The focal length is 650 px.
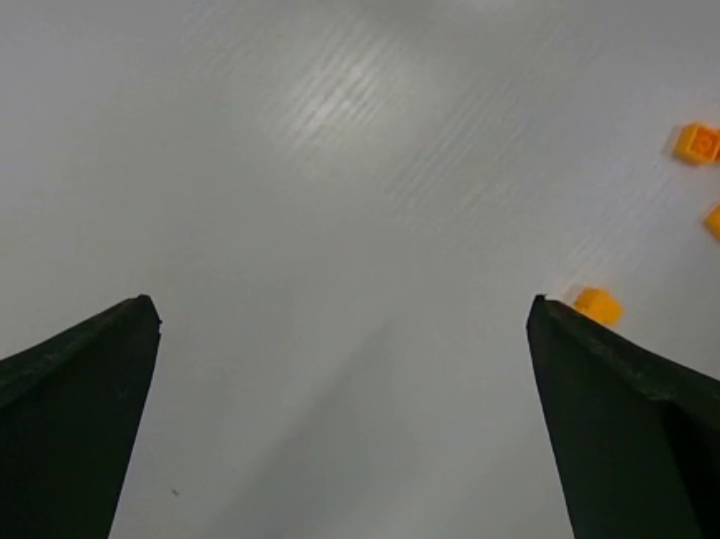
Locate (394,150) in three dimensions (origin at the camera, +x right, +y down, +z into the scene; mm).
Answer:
(16, -56, 304)

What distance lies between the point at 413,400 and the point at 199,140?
158mm

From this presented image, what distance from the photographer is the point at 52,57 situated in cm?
28.3

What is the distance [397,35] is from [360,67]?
23 mm

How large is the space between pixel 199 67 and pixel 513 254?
6.74 inches

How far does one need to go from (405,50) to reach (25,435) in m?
0.251

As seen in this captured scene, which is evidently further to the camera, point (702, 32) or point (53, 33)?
point (702, 32)

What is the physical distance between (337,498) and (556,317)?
8.45 inches

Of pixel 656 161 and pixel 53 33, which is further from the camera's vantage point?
pixel 656 161

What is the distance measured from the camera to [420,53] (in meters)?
0.301

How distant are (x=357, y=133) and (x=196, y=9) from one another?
9.2cm

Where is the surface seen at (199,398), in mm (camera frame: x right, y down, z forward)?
(-74, 59, 304)

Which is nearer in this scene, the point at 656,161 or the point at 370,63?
the point at 370,63

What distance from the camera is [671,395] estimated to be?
89mm

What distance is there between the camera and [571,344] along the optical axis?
0.122m

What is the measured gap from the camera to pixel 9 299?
0.290m

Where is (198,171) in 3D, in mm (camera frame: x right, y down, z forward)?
(-73, -45, 294)

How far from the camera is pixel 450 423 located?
320 mm

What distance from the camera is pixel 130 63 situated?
0.287 meters

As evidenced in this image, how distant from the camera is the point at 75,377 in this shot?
11.1cm

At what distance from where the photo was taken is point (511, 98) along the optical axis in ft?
1.010
